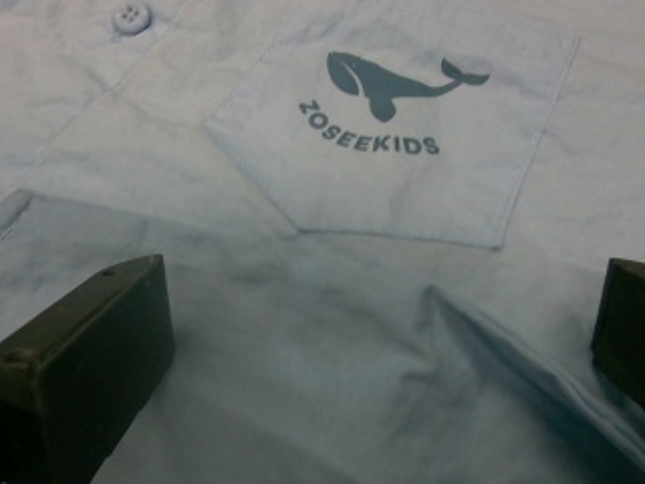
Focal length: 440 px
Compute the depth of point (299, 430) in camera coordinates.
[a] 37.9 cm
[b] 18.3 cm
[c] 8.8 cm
[c]
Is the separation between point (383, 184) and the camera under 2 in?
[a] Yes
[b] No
[b]
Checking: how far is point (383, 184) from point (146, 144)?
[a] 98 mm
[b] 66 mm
[b]
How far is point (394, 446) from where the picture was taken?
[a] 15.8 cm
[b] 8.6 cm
[b]
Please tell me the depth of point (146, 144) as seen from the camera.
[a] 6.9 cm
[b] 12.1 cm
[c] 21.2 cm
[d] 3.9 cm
[b]
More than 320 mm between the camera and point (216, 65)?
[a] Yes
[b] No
[b]
